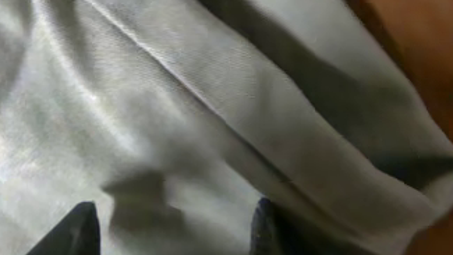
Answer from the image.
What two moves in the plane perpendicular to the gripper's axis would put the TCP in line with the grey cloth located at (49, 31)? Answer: Left 29 millimeters, then up 37 millimeters.
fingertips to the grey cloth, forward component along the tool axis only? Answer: 26 millimeters.
